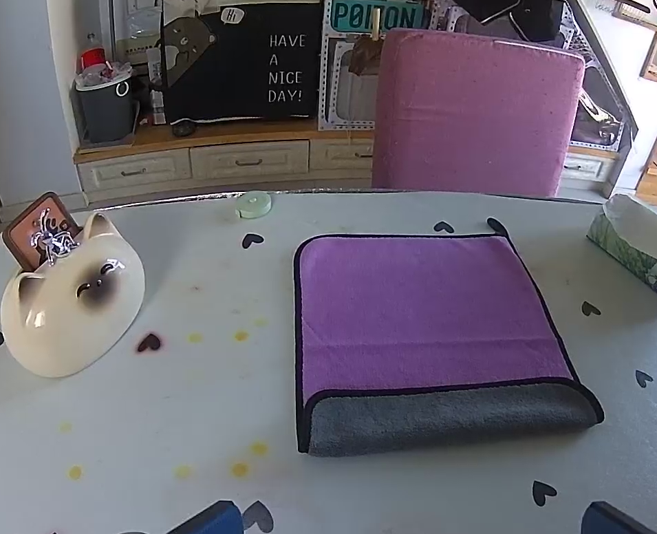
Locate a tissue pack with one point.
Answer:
(648, 257)

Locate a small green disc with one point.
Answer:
(254,205)

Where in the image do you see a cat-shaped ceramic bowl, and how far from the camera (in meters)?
[70, 312], 0.460 meters

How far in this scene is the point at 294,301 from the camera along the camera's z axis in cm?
57.0

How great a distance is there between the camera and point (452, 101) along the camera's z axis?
1.695 meters

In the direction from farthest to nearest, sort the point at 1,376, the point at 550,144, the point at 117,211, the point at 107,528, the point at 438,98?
the point at 550,144
the point at 438,98
the point at 117,211
the point at 1,376
the point at 107,528

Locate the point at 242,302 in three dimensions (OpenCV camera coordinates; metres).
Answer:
(-0.096, 0.037, 0.571)

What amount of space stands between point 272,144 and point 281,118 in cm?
11.8

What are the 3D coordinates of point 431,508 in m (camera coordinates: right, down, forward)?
(0.083, 0.199, 0.385)

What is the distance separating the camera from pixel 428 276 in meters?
0.604

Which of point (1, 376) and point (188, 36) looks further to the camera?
point (188, 36)

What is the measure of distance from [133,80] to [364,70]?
0.976 metres

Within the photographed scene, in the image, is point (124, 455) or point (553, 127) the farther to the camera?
point (553, 127)

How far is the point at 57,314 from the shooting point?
17.88 inches

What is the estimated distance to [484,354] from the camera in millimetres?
514

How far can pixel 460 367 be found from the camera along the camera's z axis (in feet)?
1.642

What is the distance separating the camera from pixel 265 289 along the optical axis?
0.588m

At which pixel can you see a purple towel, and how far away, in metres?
(421, 312), 0.558 metres

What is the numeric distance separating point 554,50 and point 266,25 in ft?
3.423

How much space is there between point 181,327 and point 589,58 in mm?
1985

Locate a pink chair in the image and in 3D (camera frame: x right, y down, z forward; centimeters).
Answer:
(476,112), at (49.9, -57.1, 173.1)

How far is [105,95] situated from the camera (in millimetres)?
1852
